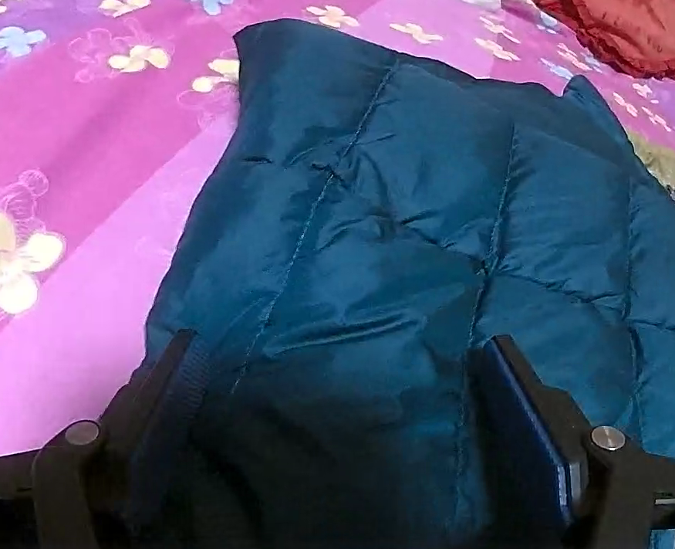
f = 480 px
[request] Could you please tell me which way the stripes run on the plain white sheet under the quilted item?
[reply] The sheet is pink and floral, not plain white.
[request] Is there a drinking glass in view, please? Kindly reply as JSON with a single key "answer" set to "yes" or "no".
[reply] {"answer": "no"}
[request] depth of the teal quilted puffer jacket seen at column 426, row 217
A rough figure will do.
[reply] 15cm.
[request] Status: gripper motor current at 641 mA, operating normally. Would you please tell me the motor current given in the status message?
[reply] 641 mA
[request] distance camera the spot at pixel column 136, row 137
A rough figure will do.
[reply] 18cm.
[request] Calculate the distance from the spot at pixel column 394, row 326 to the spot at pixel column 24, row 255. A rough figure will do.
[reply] 12cm.
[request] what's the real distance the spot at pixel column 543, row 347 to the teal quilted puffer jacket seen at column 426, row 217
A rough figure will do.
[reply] 6cm.
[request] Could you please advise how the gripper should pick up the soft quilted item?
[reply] Pinch a fold gently, then lift slowly.
